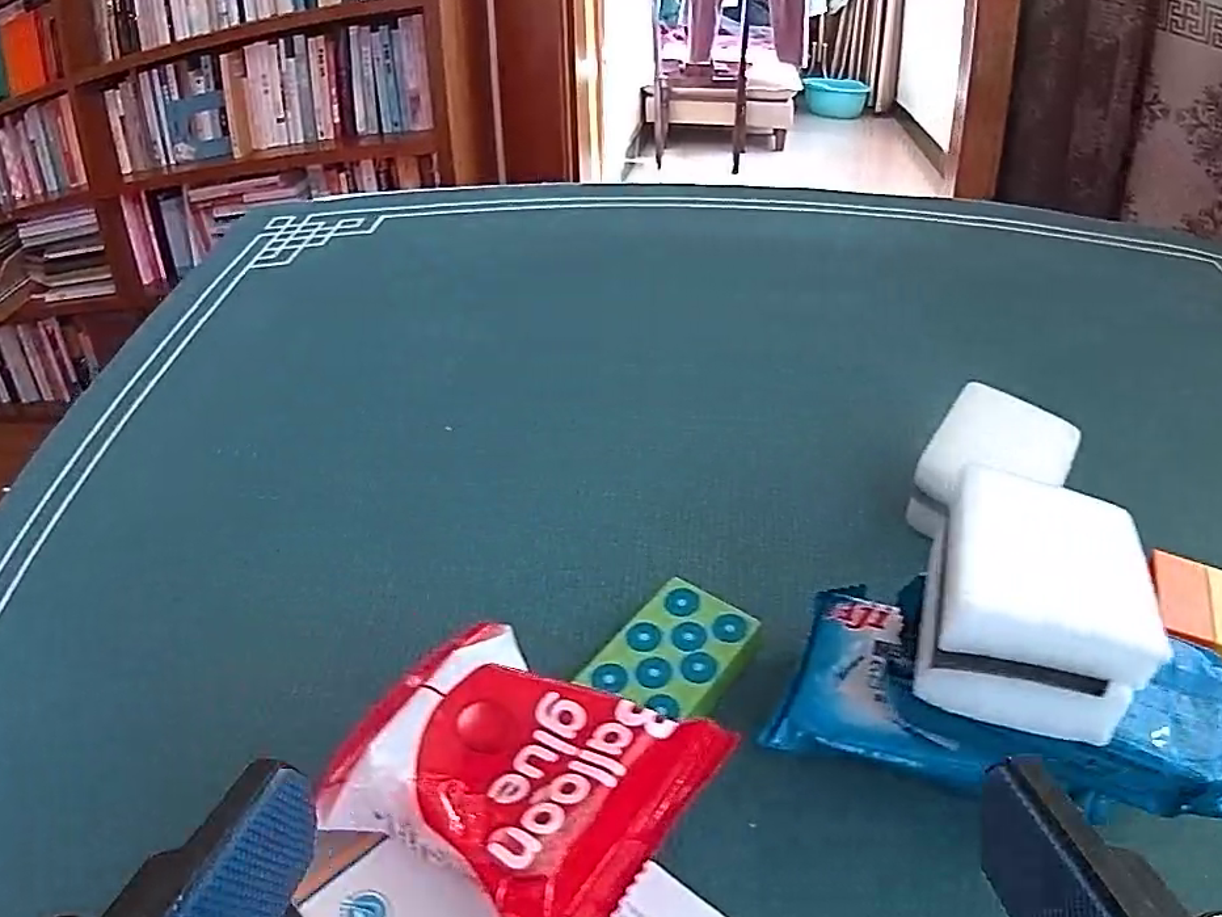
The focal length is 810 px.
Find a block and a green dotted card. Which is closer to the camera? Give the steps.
Block: pixel (989, 428), depth ≈ 25.0 cm
Green dotted card: pixel (683, 647), depth ≈ 20.7 cm
Comparison: 20.7 < 25.0
Closer to the camera: green dotted card
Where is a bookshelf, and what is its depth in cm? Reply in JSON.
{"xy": [71, 66], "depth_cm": 109.8}
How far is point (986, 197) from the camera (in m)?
0.67
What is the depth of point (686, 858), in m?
0.18
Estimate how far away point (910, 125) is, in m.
3.52
